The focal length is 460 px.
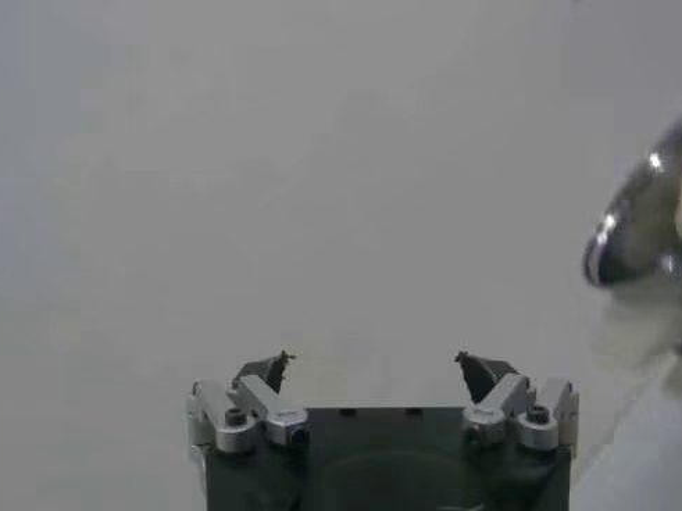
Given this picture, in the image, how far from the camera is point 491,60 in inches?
24.96

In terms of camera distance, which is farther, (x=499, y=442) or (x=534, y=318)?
(x=534, y=318)

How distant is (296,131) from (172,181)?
0.195 metres

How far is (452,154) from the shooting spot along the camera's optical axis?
0.633 meters

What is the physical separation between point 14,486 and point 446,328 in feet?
2.179

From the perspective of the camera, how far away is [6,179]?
2.250ft

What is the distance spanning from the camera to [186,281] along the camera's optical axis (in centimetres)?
66.1

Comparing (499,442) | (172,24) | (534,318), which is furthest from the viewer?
(172,24)

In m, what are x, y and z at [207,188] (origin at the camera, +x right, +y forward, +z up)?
(-0.193, 0.665, 0.097)

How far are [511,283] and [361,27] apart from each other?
1.382ft

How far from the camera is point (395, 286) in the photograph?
0.632 metres

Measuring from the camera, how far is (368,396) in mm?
629

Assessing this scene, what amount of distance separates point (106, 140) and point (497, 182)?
57.0 cm

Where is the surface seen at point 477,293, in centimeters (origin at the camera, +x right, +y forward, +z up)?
(18.6, 62.0, -5.2)

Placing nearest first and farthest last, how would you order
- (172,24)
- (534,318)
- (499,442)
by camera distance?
(499,442) → (534,318) → (172,24)

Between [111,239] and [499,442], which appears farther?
[111,239]

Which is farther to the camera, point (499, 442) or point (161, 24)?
point (161, 24)

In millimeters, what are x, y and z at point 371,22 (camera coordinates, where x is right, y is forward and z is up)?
(44, 655, 334)

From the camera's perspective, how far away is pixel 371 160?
64.4 cm

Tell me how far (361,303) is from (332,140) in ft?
0.765

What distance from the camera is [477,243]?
62.3 cm

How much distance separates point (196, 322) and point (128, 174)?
9.48 inches

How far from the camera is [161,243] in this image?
2.187 ft
